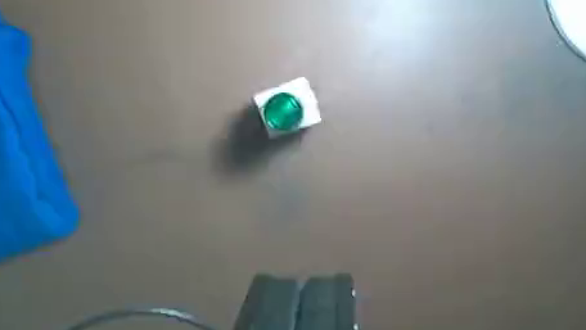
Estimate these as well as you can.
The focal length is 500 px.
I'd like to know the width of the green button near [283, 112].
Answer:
I'd put it at 0.023 m.
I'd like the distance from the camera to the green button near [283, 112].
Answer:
Roughly 0.292 m.
